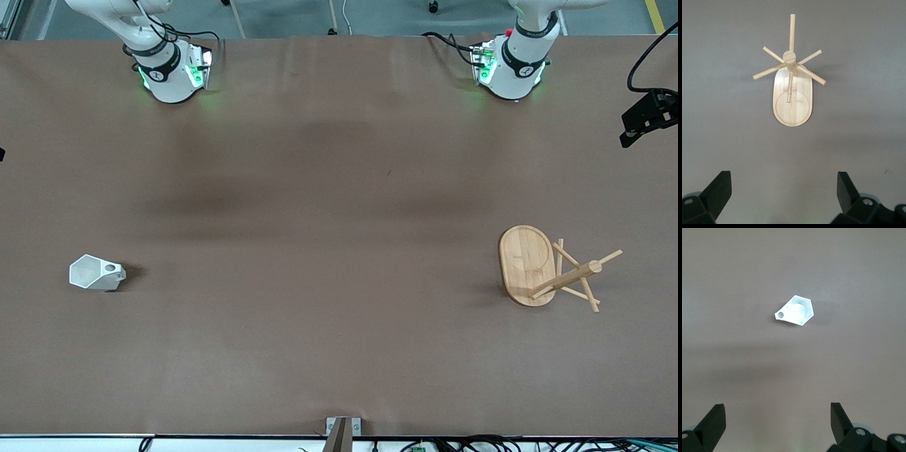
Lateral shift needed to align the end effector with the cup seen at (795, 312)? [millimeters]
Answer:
Right: 33 mm.
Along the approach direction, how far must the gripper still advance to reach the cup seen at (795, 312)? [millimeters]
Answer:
About 404 mm.
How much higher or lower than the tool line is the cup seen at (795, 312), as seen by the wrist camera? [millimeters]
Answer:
Up: 99 mm.
